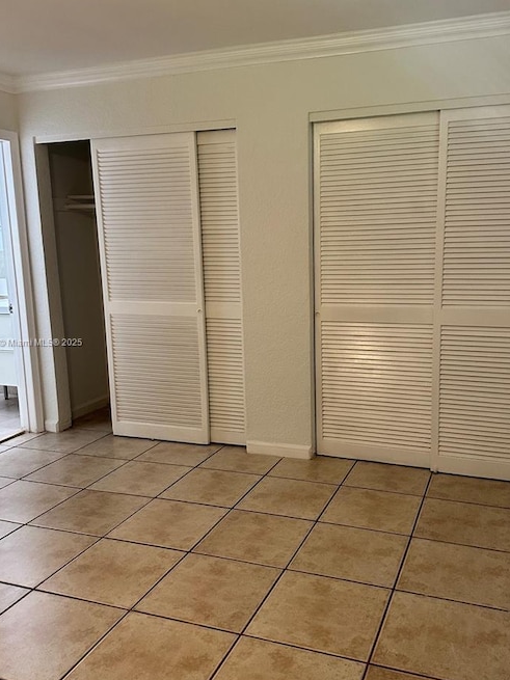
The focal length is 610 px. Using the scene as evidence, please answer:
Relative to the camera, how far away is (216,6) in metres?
2.83

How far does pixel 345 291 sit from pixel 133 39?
1.80 meters

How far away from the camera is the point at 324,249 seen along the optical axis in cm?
359

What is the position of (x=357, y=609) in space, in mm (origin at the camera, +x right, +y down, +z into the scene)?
(388, 1018, 2268)

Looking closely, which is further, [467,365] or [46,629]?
[467,365]

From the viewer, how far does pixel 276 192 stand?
11.8 feet

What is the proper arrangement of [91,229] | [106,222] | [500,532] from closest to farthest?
[500,532], [106,222], [91,229]

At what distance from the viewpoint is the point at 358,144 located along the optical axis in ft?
11.2

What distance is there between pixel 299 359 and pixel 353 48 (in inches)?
69.6

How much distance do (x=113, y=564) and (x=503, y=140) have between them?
9.18 feet

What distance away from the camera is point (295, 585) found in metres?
2.44

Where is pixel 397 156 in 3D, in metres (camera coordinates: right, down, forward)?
(0.79, -1.02, 3.34)

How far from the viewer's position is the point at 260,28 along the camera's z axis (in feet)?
10.3

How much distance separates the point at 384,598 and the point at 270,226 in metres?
2.16

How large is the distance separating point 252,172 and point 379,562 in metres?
2.27

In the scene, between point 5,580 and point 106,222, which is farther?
point 106,222

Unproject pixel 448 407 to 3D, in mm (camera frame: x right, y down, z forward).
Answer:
(1103, 385, 3417)

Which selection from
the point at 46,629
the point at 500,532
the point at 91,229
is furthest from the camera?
the point at 91,229

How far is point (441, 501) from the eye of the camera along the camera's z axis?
3125 mm

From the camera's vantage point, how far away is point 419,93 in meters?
3.19

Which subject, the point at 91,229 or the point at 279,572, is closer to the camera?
the point at 279,572

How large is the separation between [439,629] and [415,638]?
106 millimetres

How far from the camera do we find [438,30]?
121 inches
